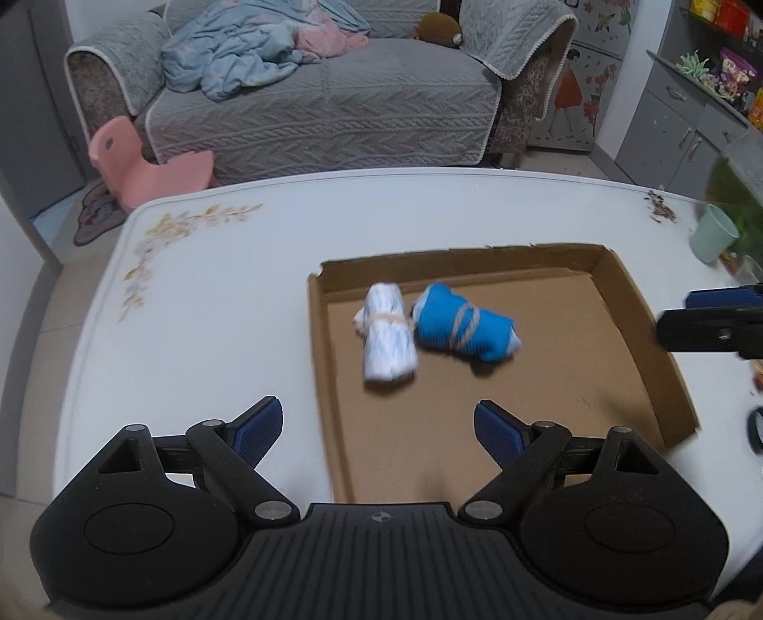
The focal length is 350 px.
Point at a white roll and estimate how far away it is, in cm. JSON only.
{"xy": [390, 358], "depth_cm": 26.0}
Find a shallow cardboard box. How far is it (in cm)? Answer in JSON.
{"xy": [589, 369], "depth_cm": 29.3}
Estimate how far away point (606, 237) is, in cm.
37.4
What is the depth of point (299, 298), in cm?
31.5
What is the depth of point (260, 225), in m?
0.355
